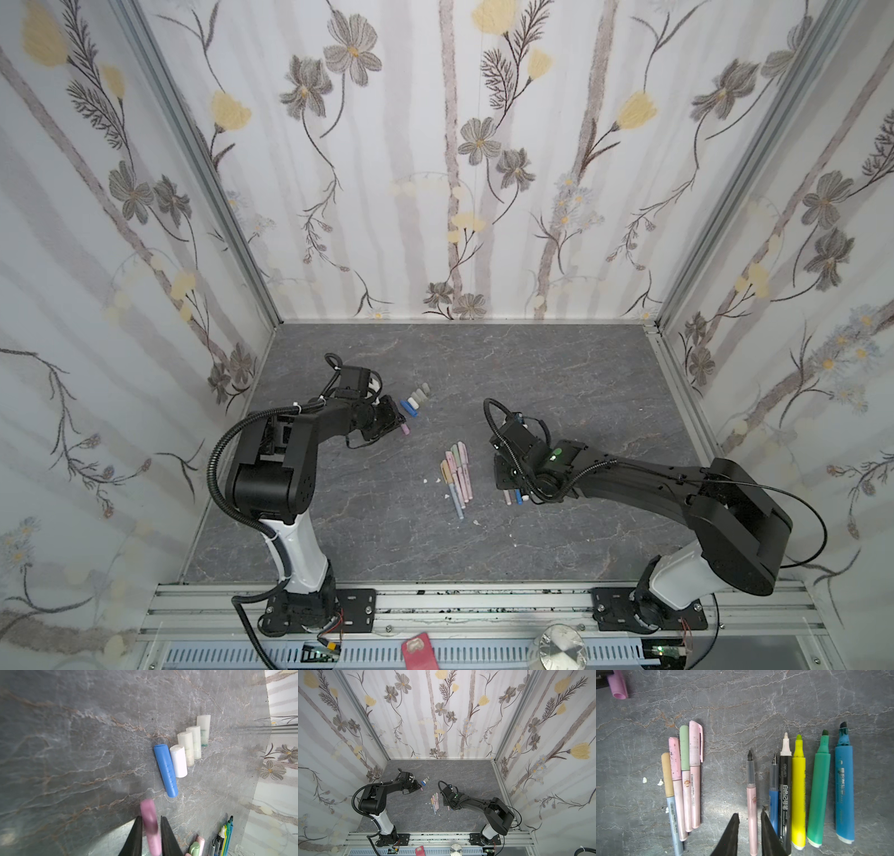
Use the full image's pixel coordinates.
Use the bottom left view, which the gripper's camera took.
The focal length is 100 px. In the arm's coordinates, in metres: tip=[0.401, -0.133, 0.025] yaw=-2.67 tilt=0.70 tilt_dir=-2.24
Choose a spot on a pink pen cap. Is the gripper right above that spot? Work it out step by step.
Pink pen cap: at (150, 821)
Spot straight below the gripper: (151, 821)
Offset right in the picture: about -0.002 m
Offset up in the picture: about 0.002 m
Picture right, in the arm's axes = (cos(yaw), sin(yaw)) = (cos(-2.67), sin(-2.67)) = (-0.891, -0.454)
Picture up, in the arm's axes = (-sin(yaw), cos(yaw)) = (0.454, -0.891)
Move = offset right * picture right + offset up * picture up = -0.002 * (-0.891, -0.454) + 0.002 * (0.454, -0.891) = (0.003, -0.001) m
New position = tip + move = (0.401, -0.133) + (0.003, -0.001) = (0.404, -0.134) m
Length of the move = sqrt(0.003^2 + (-0.001)^2) = 0.003 m
Lined up (within 0.02 m)? 0.003 < 0.02, so yes
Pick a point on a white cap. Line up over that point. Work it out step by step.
White cap: at (178, 761)
Spot straight below the gripper: (151, 821)
Offset right in the picture: about 0.036 m
Offset up in the picture: about 0.049 m
Picture right, in the arm's axes = (cos(yaw), sin(yaw)) = (cos(-2.67), sin(-2.67)) = (-0.891, -0.454)
Picture up, in the arm's axes = (-sin(yaw), cos(yaw)) = (0.454, -0.891)
Move = offset right * picture right + offset up * picture up = 0.036 * (-0.891, -0.454) + 0.049 * (0.454, -0.891) = (-0.010, -0.060) m
New position = tip + move = (0.401, -0.133) + (-0.010, -0.060) = (0.391, -0.193) m
Length of the move = sqrt((-0.010)^2 + (-0.060)^2) = 0.061 m
Lined up already (within 0.02 m)? 0.061 >= 0.02, so no
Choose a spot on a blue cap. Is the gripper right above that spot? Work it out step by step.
Blue cap: at (166, 769)
Spot straight below the gripper: (151, 821)
Offset right in the picture: about 0.020 m
Offset up in the picture: about 0.042 m
Picture right, in the arm's axes = (cos(yaw), sin(yaw)) = (cos(-2.67), sin(-2.67)) = (-0.891, -0.454)
Picture up, in the arm's axes = (-sin(yaw), cos(yaw)) = (0.454, -0.891)
Move = offset right * picture right + offset up * picture up = 0.020 * (-0.891, -0.454) + 0.042 * (0.454, -0.891) = (0.001, -0.047) m
New position = tip + move = (0.401, -0.133) + (0.001, -0.047) = (0.402, -0.180) m
Length of the move = sqrt(0.001^2 + (-0.047)^2) = 0.047 m
Lined up (within 0.02 m)? 0.047 >= 0.02, so no
